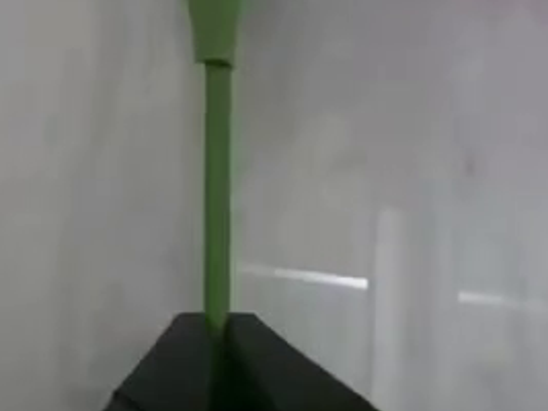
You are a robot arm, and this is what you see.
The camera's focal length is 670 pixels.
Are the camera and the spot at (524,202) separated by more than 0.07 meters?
Yep.
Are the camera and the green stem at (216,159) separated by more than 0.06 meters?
Yep.
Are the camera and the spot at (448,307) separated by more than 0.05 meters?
Yep.
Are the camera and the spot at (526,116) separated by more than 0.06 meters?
Yep.
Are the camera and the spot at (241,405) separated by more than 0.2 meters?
Nope.
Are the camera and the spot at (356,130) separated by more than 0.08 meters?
Yep.
